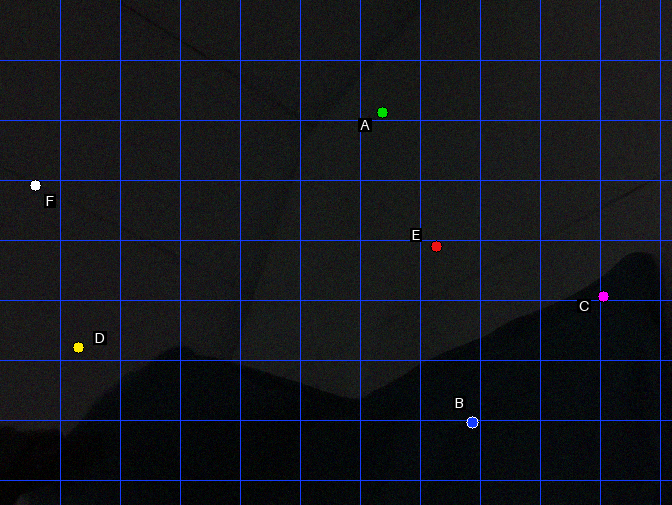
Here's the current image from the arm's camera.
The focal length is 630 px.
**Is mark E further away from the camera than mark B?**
yes

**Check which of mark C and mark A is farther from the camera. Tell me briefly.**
Mark A, it's more distant.

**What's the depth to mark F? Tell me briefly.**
Around 92.6 centimetres.

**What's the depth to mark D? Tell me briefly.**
88.9 centimetres.

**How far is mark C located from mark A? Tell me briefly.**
Roughly 59.5 centimetres in a straight line.

